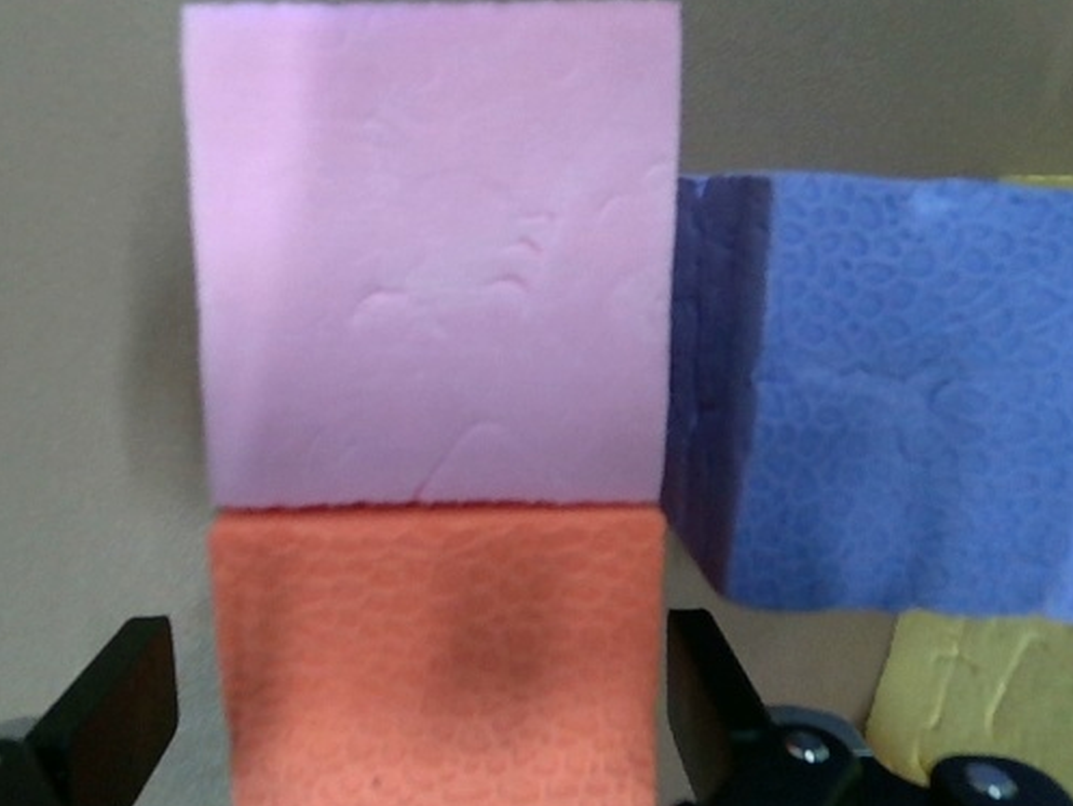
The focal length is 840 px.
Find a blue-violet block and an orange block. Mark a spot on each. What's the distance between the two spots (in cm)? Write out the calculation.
Blue-violet block: pixel (918, 392), depth ≈ 10.4 cm
Orange block: pixel (443, 662), depth ≈ 10.8 cm
Gap in the image plane ≈ 6.9 cm
Depth gap = 10.8 - 10.4 = 0.4 cm
Total distance = √(gap in the image plane² + depth gap²) = √(6.9² + 0.4²) = 6.9 cm
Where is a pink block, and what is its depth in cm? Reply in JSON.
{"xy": [432, 251], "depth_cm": 9.9}
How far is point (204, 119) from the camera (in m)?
0.10
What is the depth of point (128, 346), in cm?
16.4
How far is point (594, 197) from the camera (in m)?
0.10
